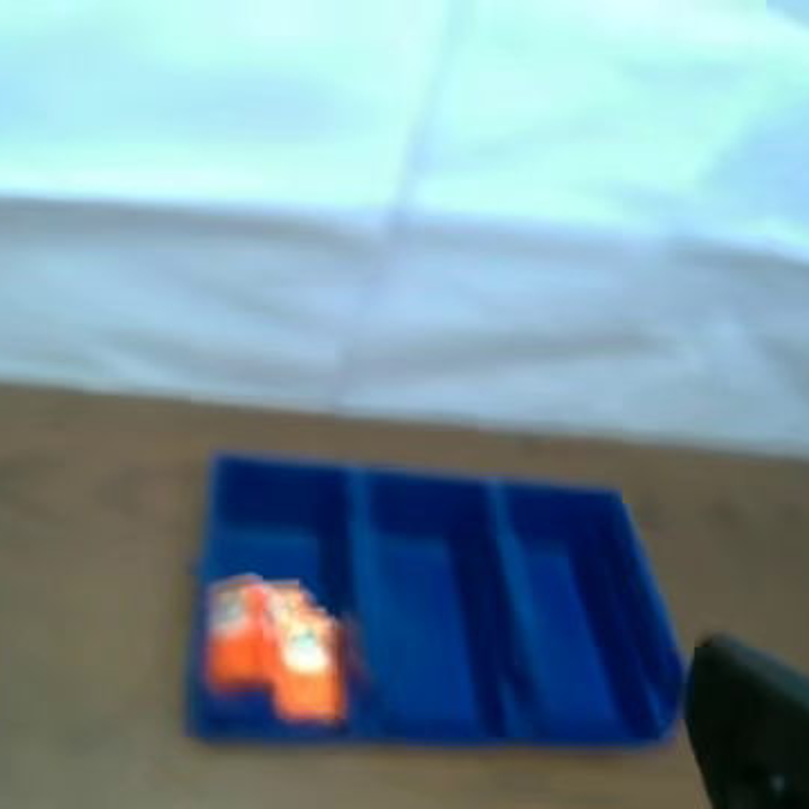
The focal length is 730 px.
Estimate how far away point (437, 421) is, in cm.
67.9
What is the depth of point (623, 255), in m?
0.53
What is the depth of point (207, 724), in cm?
42.9
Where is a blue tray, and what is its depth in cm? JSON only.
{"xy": [482, 574], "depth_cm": 51.5}
